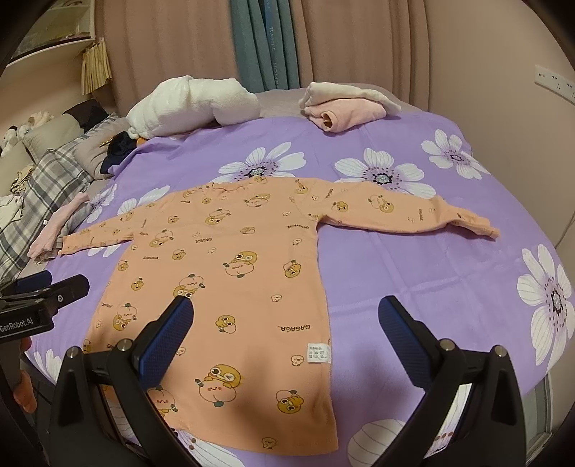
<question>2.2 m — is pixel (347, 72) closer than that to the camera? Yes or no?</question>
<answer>Yes</answer>
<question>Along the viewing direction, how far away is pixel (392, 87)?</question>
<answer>About 1.106 m</answer>
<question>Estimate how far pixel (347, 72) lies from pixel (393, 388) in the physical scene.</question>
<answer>About 1.503 m</answer>
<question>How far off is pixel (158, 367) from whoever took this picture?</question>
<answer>About 0.065 m</answer>
